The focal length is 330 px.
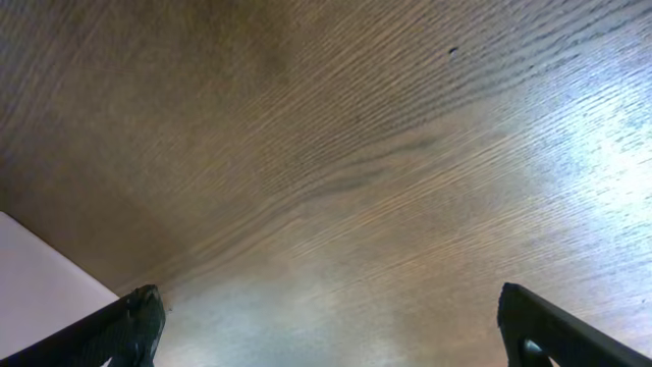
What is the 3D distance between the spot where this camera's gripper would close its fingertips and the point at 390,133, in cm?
12.4

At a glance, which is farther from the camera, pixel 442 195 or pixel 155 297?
pixel 442 195

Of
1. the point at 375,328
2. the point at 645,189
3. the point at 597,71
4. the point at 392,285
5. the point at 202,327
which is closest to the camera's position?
the point at 597,71

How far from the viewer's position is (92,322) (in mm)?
70

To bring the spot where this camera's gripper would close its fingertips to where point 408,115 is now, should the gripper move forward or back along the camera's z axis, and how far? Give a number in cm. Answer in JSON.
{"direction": "forward", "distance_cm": 9.1}

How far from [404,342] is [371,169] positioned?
18.2 cm

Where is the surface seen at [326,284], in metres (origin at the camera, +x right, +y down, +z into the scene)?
(0.003, 0.084, 0.273)

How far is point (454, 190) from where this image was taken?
207mm

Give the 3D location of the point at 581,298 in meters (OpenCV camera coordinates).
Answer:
(0.188, 0.084, 0.238)

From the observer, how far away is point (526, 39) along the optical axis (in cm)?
15.7

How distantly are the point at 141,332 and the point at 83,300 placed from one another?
0.952ft

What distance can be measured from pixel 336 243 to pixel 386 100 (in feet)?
0.369

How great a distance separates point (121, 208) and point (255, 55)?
17.3cm

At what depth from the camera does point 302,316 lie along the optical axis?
301 mm

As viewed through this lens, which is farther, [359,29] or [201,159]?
[201,159]

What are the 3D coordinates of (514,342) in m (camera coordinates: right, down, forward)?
(0.051, 0.042, 0.087)

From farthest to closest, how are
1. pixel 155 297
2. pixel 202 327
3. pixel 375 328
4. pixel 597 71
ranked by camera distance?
pixel 202 327 > pixel 375 328 > pixel 597 71 > pixel 155 297

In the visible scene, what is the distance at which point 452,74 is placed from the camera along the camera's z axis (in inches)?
6.71

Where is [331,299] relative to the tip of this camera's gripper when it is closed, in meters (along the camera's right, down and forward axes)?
(0.007, 0.064, 0.186)

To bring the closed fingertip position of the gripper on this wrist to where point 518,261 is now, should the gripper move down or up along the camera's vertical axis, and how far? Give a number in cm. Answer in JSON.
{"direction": "down", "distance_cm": 2.0}

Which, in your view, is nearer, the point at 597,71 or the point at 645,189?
the point at 597,71

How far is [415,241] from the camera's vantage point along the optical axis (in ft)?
0.766

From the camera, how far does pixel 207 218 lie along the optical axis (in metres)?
0.253

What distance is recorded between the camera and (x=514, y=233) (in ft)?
0.712

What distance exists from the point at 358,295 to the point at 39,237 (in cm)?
29.4

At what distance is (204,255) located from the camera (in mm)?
277

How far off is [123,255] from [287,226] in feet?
0.537
